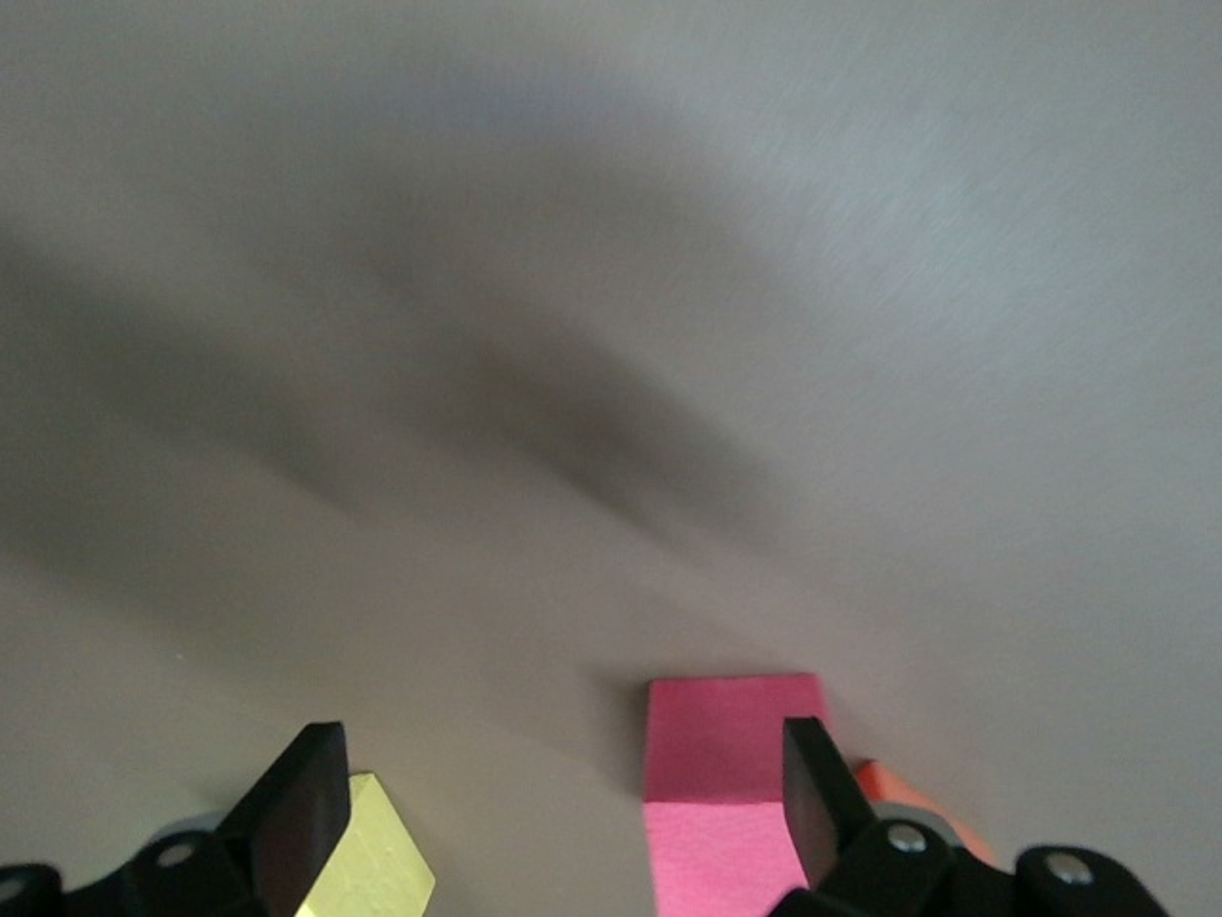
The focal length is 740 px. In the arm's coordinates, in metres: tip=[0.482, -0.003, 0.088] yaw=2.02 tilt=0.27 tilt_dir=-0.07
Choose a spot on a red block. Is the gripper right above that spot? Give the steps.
Red block: pixel (724, 795)
Going straight down, the gripper lands at: (618, 541)
Offset right in the picture ≈ 0.038 m
Offset up in the picture ≈ -0.057 m
Picture right, in the arm's axes = (cos(yaw), sin(yaw)) = (cos(2.02), sin(2.02)) = (-0.434, 0.901)
Picture up, in the arm's axes = (-sin(yaw), cos(yaw)) = (-0.901, -0.434)
Move = offset right × picture right + offset up × picture up = 0.038 × (-0.434, 0.901) + (-0.057) × (-0.901, -0.434) = (0.035, 0.059) m
Target = tip + move = (0.482, -0.003) + (0.035, 0.059) = (0.517, 0.056) m
Length of the move = √(0.035² + 0.059²) = 0.069 m
Lined up (within 0.02 m)? 0.069 ≥ 0.02, so no
